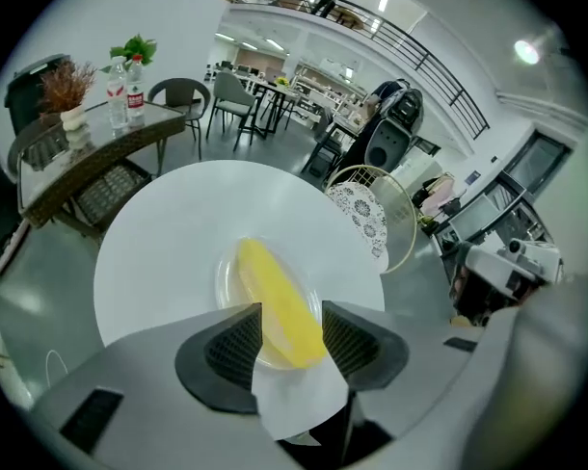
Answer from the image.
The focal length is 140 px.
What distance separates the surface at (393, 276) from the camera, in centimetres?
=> 155.2 centimetres.
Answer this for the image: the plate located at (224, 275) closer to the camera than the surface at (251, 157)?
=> Yes.
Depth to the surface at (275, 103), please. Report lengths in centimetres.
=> 154.2 centimetres.
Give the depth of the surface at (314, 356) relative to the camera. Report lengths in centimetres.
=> 11.8 centimetres.
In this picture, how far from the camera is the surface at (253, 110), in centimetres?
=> 124.0 centimetres.
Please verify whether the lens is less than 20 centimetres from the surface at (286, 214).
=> No.
